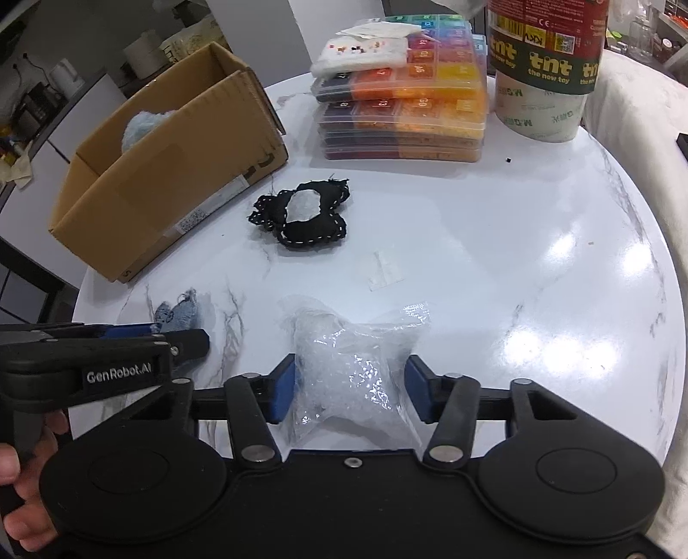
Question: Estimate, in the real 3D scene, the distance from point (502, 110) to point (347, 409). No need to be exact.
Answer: approx. 26 centimetres

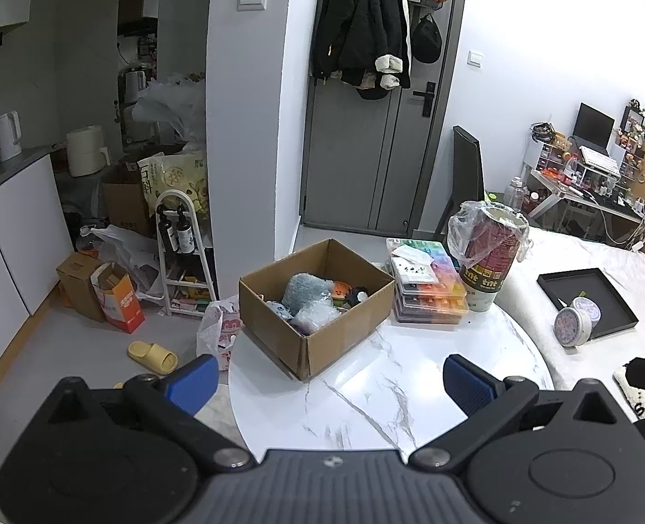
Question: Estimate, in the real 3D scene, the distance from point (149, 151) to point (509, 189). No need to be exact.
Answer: approx. 204 centimetres

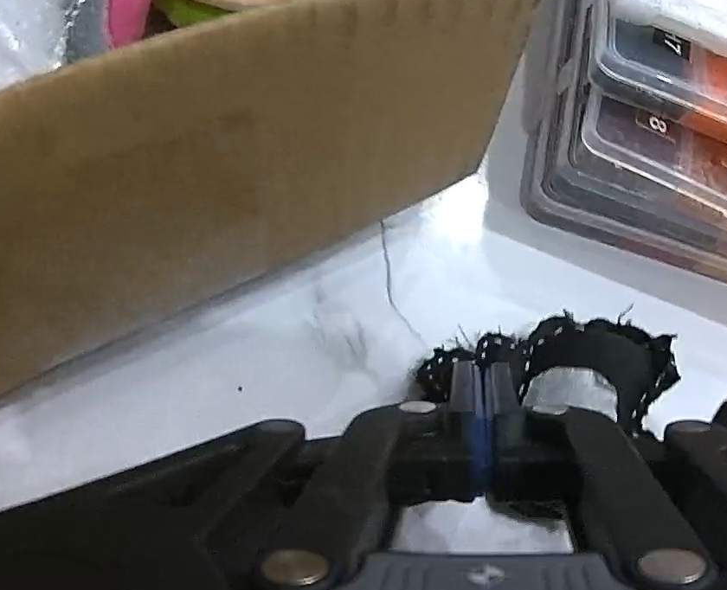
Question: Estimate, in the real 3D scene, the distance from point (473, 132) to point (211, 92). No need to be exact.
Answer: approx. 7 centimetres

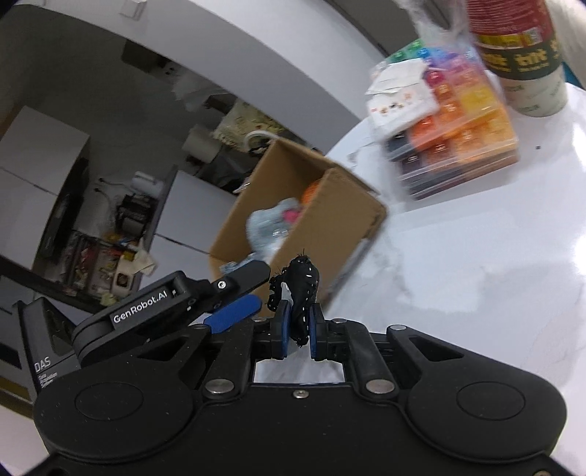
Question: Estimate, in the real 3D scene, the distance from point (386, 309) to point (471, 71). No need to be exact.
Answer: approx. 25 centimetres

